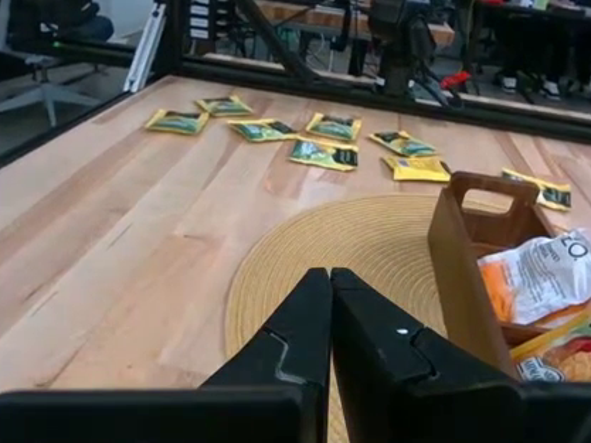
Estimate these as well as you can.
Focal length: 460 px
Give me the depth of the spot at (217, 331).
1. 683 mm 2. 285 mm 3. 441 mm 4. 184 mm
2. 285 mm
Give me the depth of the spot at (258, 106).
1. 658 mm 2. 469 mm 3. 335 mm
1. 658 mm
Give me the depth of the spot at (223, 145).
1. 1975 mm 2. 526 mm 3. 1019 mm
2. 526 mm
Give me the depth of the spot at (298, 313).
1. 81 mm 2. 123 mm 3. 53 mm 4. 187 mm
1. 81 mm
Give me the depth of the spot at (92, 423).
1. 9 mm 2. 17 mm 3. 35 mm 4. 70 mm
3. 35 mm
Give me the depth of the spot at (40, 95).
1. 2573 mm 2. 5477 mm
1. 2573 mm
